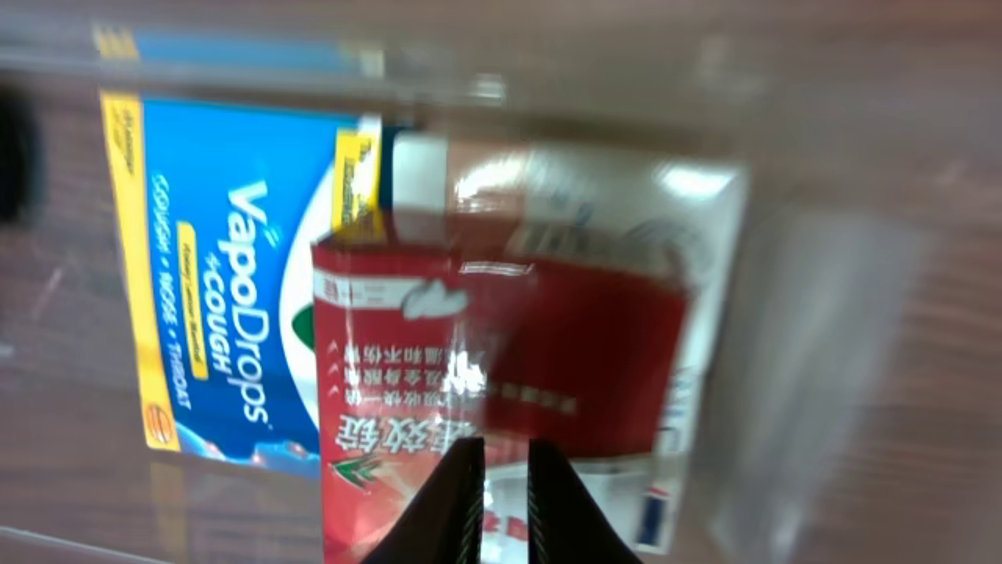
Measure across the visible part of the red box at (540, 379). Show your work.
Real size ≈ 6.8 cm
Edges: (317, 389), (669, 374)
Size in the image = √((669 − 317)² + (389 − 374)²) = 352 px
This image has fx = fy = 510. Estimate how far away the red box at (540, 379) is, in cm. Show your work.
Depth = focal length × real size / size in the image = 510 × 6.8 / 352 = 9.9 cm
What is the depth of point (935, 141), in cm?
13.7
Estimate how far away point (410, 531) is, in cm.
6.0
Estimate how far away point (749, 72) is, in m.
0.140
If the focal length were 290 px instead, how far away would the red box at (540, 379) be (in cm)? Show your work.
Depth = focal length × real size / size in the image = 290 × 6.8 / 352 = 5.6 cm
